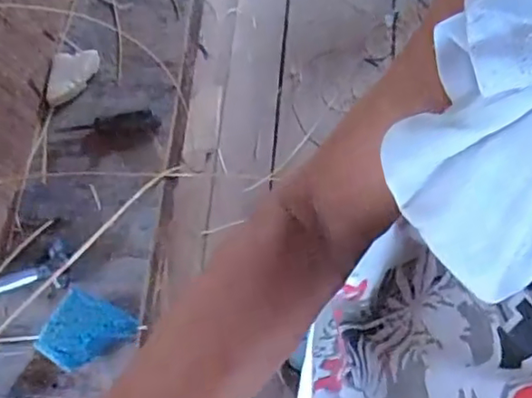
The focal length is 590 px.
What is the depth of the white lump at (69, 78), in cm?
75.0
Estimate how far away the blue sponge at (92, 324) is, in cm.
63.6
